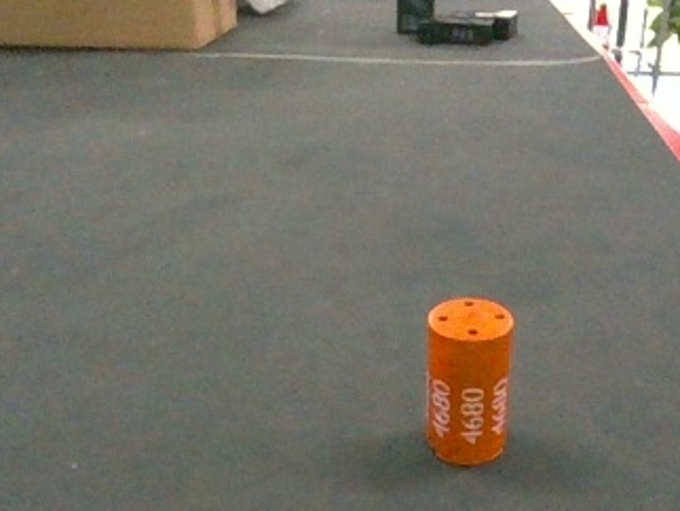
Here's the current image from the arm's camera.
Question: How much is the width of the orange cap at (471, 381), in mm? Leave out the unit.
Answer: 43

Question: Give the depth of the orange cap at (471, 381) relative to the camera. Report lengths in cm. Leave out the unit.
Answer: 43.2

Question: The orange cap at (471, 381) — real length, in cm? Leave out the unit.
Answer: 8.9

